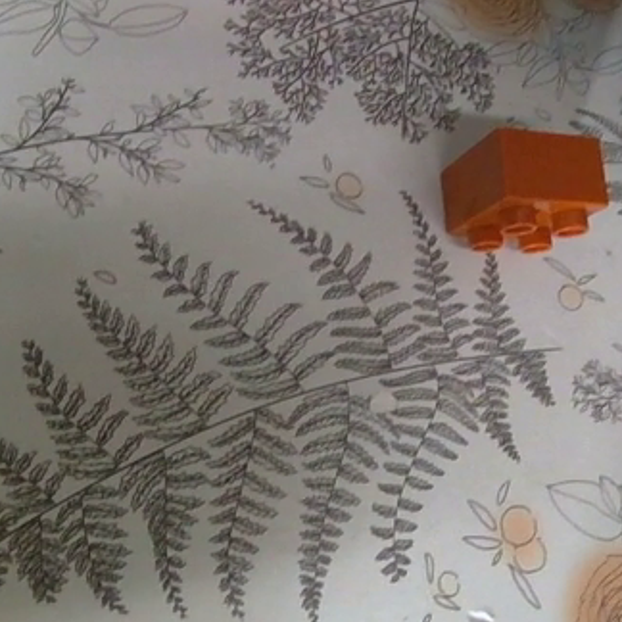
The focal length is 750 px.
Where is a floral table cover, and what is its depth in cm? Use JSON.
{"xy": [95, 273], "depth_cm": 17.4}
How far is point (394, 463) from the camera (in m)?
0.19
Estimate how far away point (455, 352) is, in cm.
20.1
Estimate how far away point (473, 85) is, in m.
0.23
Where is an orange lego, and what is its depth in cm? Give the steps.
Location: (525, 187)
Edges: (442, 191), (605, 191)
Apparent size = 605 − 442 = 163 px
Actual size ≈ 4.3 cm
Depth = focal length × actual size ÷ apparent size = 750 × 4.3 ÷ 163 = 19.8 cm
